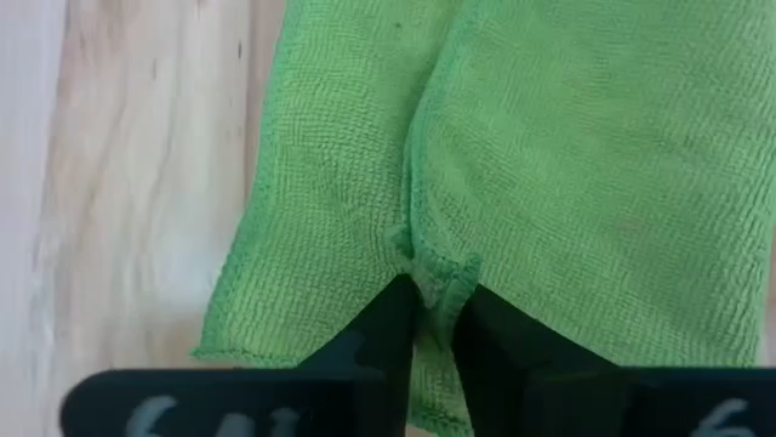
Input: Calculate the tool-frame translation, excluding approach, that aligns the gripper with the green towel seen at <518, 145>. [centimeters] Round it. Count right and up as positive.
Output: 3, 4
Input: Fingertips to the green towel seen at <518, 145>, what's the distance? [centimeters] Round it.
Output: 5
